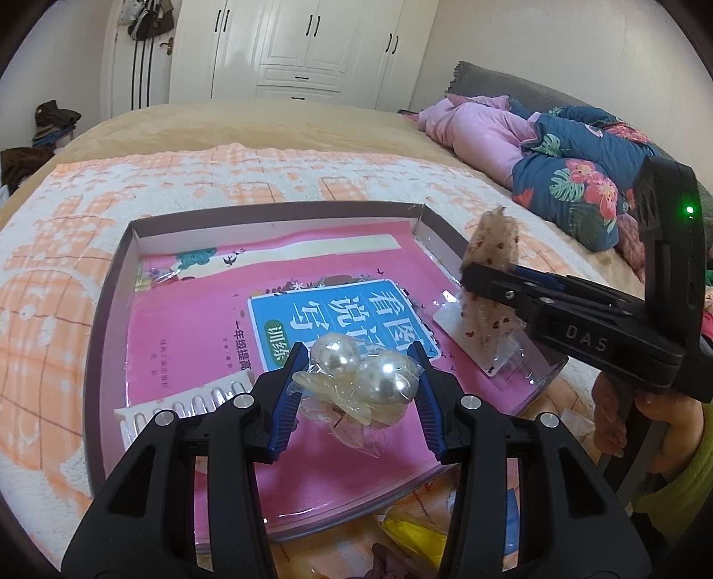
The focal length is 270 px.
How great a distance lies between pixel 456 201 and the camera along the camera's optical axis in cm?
42.8

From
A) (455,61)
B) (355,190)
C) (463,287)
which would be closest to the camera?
(463,287)

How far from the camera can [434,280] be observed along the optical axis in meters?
0.26

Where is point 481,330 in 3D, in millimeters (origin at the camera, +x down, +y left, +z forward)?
(30, -82, 164)

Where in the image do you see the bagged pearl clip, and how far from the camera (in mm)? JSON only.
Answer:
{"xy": [361, 379], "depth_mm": 90}

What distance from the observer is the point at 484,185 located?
0.61 meters

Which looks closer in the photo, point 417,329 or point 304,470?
point 304,470

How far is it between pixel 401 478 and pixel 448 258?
21.8 centimetres

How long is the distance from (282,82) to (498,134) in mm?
2094

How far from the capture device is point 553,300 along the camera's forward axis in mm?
103

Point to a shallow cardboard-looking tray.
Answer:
[107,303]

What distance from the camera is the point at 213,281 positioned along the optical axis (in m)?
0.19

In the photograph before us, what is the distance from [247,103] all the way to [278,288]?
121.2cm

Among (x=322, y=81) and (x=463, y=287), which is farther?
(x=322, y=81)

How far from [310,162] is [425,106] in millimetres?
2549

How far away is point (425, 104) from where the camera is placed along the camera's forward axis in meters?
2.25

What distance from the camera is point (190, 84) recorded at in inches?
60.66

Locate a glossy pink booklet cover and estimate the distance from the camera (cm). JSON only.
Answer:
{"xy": [187, 321], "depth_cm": 16.1}

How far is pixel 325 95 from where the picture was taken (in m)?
2.12

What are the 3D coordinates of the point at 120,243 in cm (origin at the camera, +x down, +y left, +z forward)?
(-3.0, 17.5, 14.7)
